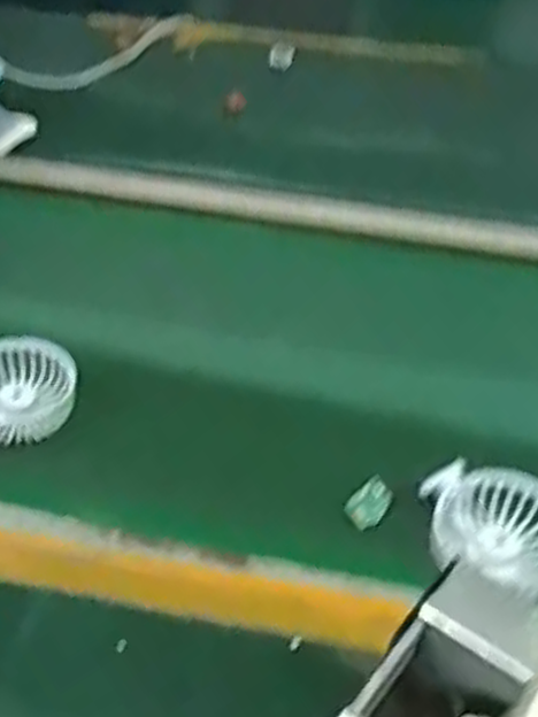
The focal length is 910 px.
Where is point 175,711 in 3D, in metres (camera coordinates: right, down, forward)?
(-0.054, 0.204, 0.509)

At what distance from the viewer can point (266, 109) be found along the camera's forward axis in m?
1.102

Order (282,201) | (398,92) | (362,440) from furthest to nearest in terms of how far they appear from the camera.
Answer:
(398,92) > (282,201) > (362,440)

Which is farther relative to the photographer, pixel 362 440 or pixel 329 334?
pixel 329 334

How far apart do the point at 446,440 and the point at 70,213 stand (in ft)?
1.488

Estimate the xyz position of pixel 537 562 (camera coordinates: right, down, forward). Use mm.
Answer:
(173, 133, 602)

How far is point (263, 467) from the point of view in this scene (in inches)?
25.79

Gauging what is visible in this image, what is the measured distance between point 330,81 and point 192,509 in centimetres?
68.7

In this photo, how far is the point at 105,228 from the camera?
35.24 inches

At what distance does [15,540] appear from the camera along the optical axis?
579 mm

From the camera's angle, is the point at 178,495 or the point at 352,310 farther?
the point at 352,310

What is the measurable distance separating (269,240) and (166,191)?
4.37 inches

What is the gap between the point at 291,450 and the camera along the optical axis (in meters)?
0.653

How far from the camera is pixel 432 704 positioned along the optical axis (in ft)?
1.384

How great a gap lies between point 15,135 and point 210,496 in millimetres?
485

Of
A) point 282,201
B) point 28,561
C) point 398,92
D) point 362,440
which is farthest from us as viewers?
point 398,92

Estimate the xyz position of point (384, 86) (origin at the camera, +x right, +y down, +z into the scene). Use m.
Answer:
(0.142, -0.340, 1.216)

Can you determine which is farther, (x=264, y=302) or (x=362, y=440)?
(x=264, y=302)

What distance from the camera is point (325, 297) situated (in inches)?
35.77

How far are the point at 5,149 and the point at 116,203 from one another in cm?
14.6

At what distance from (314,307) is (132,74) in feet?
1.301

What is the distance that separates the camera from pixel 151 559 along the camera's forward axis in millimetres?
585

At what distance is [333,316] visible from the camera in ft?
2.988
